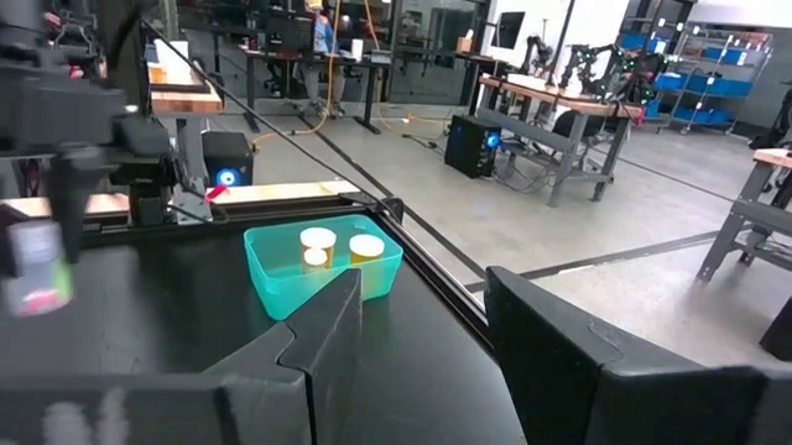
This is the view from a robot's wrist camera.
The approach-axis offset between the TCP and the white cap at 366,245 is 39.4cm.
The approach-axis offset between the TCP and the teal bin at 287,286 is 30.3cm.
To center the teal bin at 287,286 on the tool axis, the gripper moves 13.0cm to the left and 17.4cm down.
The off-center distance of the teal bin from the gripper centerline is 13.0cm to the left.
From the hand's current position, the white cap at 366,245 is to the left.
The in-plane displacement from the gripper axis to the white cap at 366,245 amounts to 4.7cm to the left and 16.5cm down.
